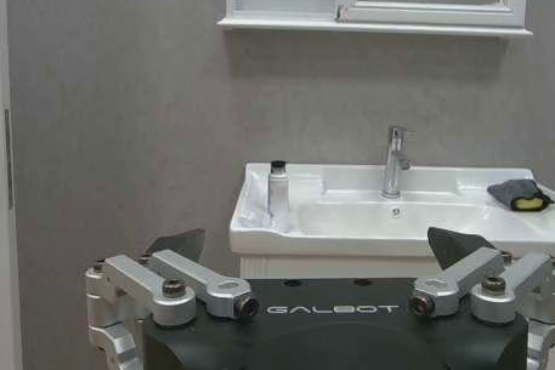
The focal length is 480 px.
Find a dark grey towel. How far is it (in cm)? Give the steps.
Position in the image: (513, 191)
Edges: (491, 195), (545, 195)
Apparent size = 545 - 491 = 54 px
Actual size: about 13.3 cm
Distance from the camera = focal length * actual size / apparent size = 480 * 13.3 / 54 = 118.2 cm
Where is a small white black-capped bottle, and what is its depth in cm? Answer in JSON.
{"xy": [278, 176], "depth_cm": 95.7}
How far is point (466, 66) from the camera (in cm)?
130.8
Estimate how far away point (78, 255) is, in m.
1.358
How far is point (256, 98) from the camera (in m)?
1.307
